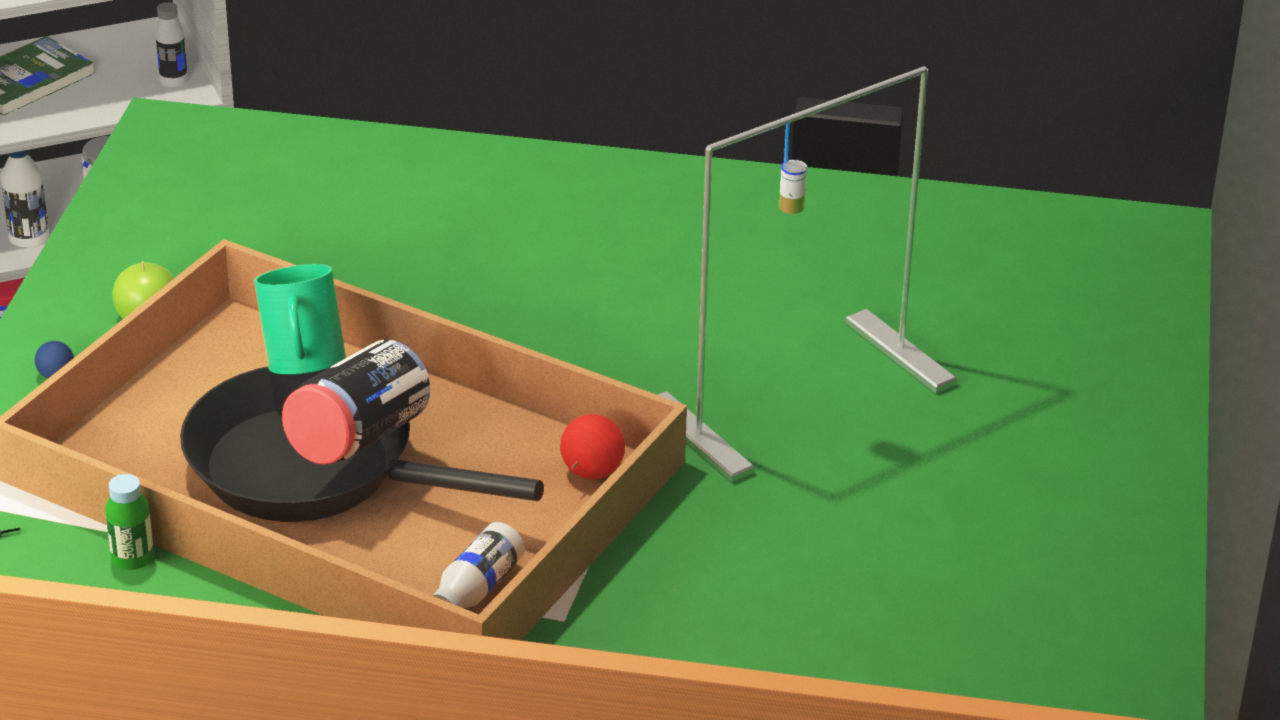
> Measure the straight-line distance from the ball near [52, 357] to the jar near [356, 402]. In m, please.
approx. 0.43 m
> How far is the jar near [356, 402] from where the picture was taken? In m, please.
approx. 2.91 m
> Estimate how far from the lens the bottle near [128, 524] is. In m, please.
approx. 2.88 m
